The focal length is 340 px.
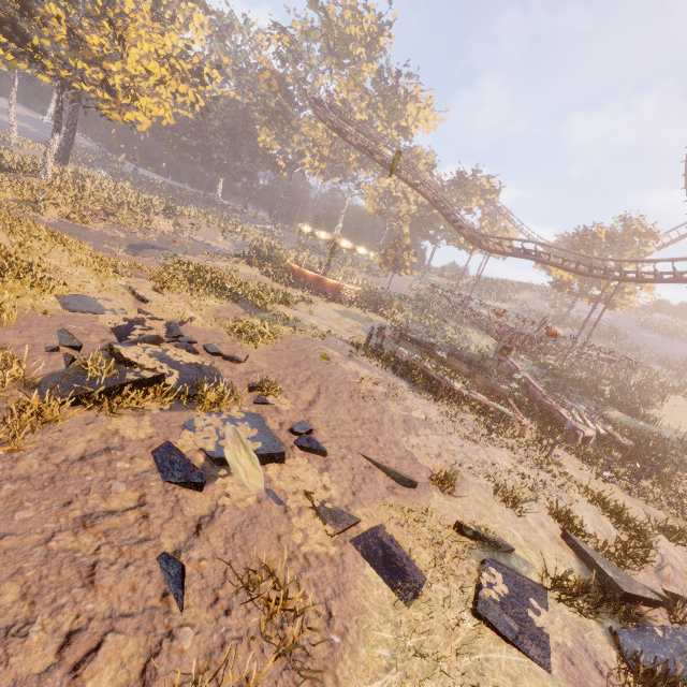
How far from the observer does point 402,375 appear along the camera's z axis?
13.8 metres

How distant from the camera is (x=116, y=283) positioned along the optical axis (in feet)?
40.6

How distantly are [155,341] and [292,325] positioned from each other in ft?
23.9

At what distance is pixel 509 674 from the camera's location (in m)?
4.34

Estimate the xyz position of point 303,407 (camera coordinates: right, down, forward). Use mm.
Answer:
(-1074, 1704, 9164)

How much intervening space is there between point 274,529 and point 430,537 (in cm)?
288

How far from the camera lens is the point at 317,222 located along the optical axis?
228ft

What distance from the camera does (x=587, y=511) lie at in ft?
28.9

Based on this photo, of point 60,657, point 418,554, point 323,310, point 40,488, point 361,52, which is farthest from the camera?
point 361,52

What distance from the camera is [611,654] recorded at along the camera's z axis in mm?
5219

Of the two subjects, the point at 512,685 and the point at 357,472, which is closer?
the point at 512,685

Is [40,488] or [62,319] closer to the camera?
[40,488]

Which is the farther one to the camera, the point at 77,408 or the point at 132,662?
the point at 77,408

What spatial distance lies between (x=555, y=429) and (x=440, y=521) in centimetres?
1017

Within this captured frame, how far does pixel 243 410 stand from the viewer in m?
7.90

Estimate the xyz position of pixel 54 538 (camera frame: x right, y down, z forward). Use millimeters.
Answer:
(-3273, 2204, 3887)

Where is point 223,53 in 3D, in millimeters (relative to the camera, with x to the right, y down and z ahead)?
(-27135, -65829, 77875)

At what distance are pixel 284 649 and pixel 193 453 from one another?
3470mm

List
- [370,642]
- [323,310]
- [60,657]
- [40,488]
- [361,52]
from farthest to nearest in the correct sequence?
[361,52] > [323,310] > [40,488] > [370,642] > [60,657]

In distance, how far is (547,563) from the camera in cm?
674

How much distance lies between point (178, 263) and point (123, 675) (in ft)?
61.4

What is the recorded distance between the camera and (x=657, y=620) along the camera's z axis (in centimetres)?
587

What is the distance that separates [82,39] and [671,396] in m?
54.7
